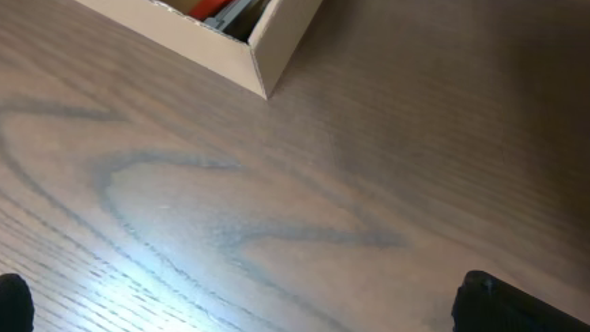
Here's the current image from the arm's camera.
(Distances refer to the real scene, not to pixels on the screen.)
Query: What is the direct line distance between the point at (373, 306) and the point at (321, 65)?
Result: Looks like 15.3 centimeters.
Query: how far away is the point at (212, 276) from the camera in this shot
Result: Looks like 27.9 centimeters.
Query: Are the camera and the point at (373, 306) more than 60 centimeters apart? True or false?
Result: False
Query: Say the depth of the point at (321, 65).
Result: About 28.9 centimeters from the camera.
Query: Find the distance between the point at (82, 110) and the point at (49, 144).
Result: Estimated: 3.3 centimeters.
Query: Find the depth of the point at (68, 76).
Result: The point at (68, 76) sits about 28.7 centimeters away.
Query: The point at (256, 229) — depth?
Result: I'd estimate 28.1 centimeters.
